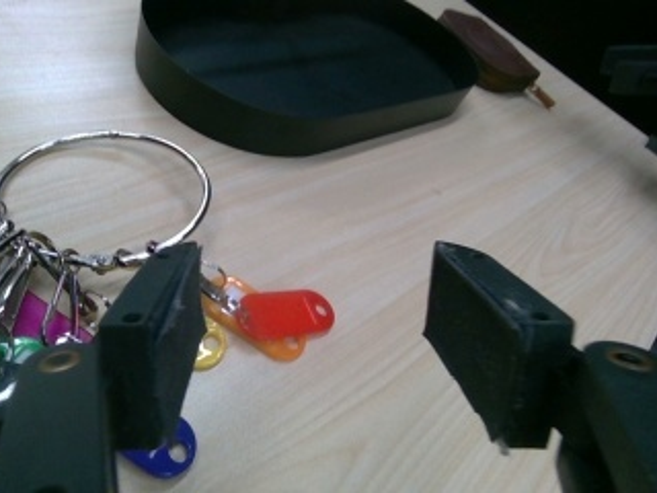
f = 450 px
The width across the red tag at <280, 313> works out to 1.8 centimetres.
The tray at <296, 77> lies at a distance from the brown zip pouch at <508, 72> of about 22.6 centimetres.
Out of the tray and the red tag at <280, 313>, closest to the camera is the red tag.
